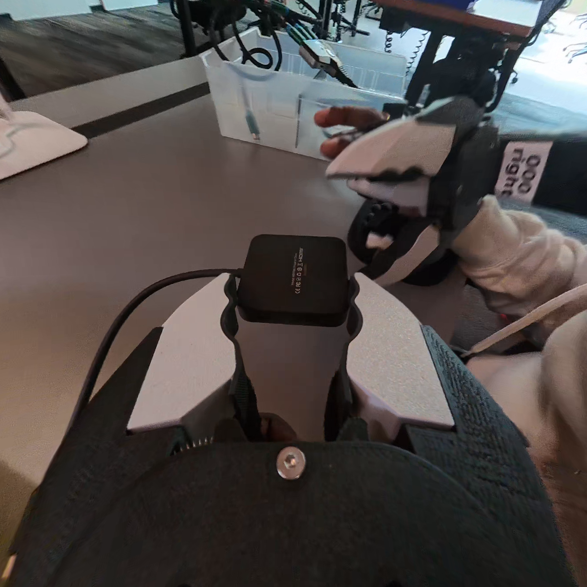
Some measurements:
depth check: the spot at pixel (431, 23) vs the spot at pixel (115, 20), which is farther
the spot at pixel (115, 20)
Looking at this photo, is the spot at pixel (554, 47) farther from the camera than the spot at pixel (438, 302)? True or false?
true
distance camera the spot at pixel (565, 133)
Roughly is fine.
15 centimeters
With the spot at pixel (267, 308) as zero, what's the depth of the spot at pixel (150, 297)? Roughly is fine.
11 centimeters
